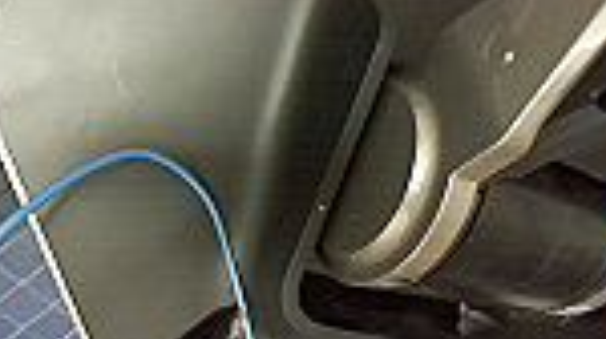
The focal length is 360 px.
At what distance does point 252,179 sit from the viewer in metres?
0.22

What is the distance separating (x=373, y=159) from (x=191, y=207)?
0.343 feet

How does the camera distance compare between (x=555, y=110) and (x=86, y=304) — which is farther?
(x=86, y=304)

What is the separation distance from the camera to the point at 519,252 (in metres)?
0.18

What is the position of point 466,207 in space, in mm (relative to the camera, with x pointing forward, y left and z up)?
(158, -71, -17)

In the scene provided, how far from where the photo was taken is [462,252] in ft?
0.55

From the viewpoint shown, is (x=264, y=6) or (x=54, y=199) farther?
(x=264, y=6)

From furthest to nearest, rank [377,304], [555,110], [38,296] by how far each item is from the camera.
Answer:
[38,296] > [377,304] > [555,110]

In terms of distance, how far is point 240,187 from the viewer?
8.47 inches

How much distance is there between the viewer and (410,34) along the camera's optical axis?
0.928 feet

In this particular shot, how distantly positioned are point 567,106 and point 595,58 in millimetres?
19

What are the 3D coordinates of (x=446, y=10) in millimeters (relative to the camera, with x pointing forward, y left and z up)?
(295, -113, 127)

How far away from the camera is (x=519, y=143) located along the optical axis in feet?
0.46

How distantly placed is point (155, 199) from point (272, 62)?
0.10m

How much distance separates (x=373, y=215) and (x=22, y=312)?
1.796 feet

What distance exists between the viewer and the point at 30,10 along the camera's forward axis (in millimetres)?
164

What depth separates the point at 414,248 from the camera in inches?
6.40

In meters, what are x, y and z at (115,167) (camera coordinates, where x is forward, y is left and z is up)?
(0.184, 0.097, 0.001)

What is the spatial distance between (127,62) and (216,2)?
5.8cm

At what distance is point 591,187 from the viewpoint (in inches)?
7.99

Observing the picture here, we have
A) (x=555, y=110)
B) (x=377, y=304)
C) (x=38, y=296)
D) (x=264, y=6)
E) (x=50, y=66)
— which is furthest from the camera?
(x=38, y=296)

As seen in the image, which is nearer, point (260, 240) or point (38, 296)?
point (260, 240)

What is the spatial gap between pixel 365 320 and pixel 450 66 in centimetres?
18.0
